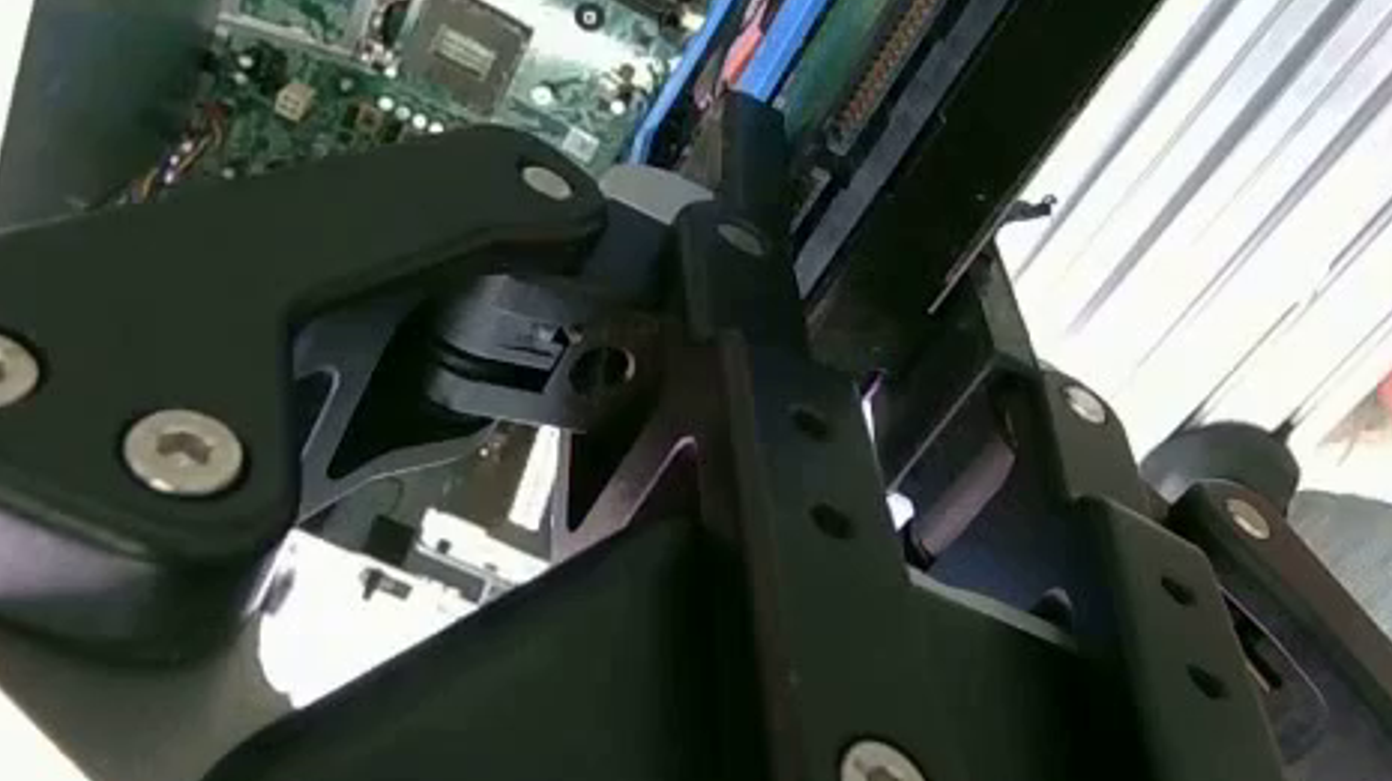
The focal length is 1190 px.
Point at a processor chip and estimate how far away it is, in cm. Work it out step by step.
Pixel: (465, 46)
Opposite edges: (416, 23), (514, 75)
Apparent span = √((514 - 416)² + (75 - 23)²) = 111 px
Actual span ≈ 4.2 cm
Depth = focal length × actual span / apparent span = 1190 × 4.2 / 111 = 45.0 cm
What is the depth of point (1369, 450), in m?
0.795
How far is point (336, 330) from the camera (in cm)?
8.8
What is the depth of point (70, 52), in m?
0.359
